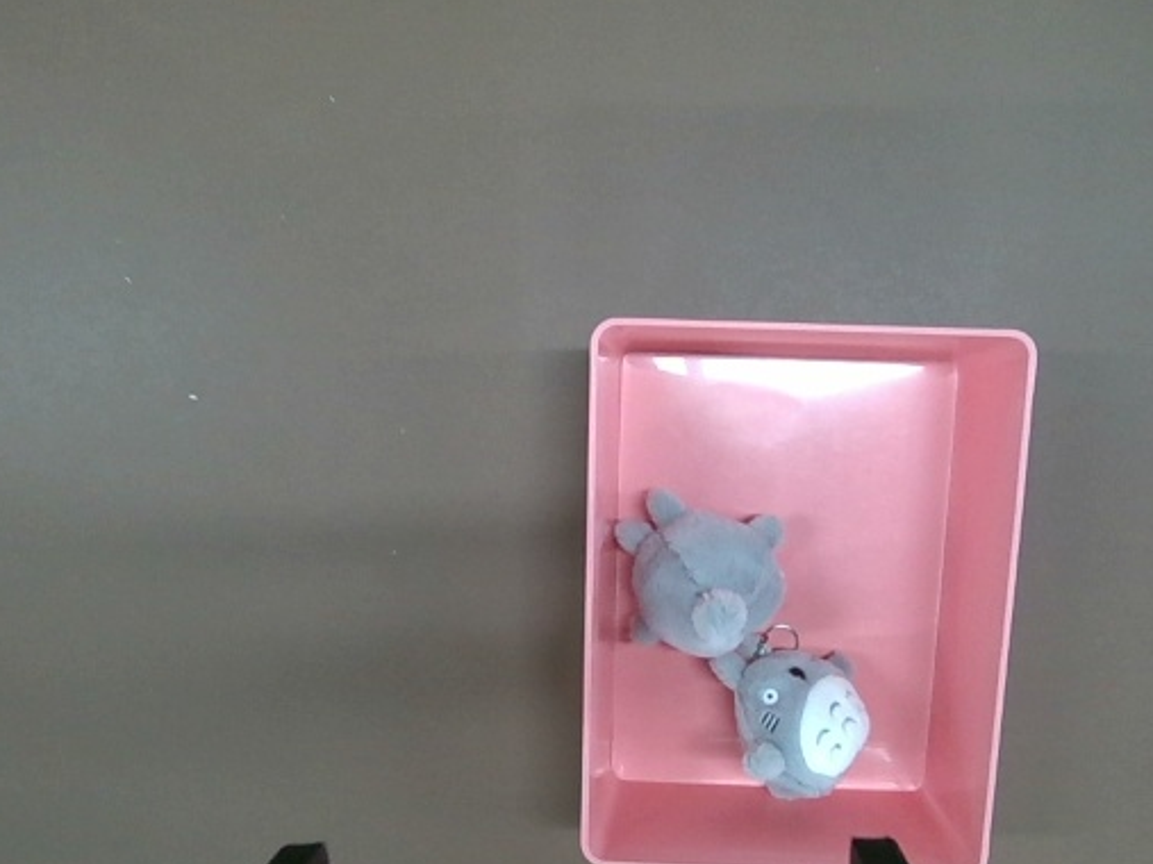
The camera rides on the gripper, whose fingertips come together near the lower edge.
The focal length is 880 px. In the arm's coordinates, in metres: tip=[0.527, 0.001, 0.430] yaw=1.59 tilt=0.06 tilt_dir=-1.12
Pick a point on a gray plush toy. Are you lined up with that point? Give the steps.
Gray plush toy: at (706, 571)
Where the gripper would land: (659, 544)
Error right in the picture ≈ 0.028 m
Error up in the picture ≈ -0.014 m
Picture right, in the arm's axes = (cos(yaw), sin(yaw)) = (cos(1.59), sin(1.59)) = (-0.019, 1.000)
Picture up, in the arm's axes = (-sin(yaw), cos(yaw)) = (-1.000, -0.019)
Move = error right × picture right + error up × picture up = 0.028 × (-0.019, 1.000) + (-0.014) × (-1.000, -0.019) = (0.013, 0.028) m
Target = tip + move = (0.527, 0.001) + (0.013, 0.028) = (0.540, 0.029) m
Length of the move = √(0.013² + 0.028²) = 0.031 m
Lined up (within 0.02 m)? 0.031 ≥ 0.02, so no
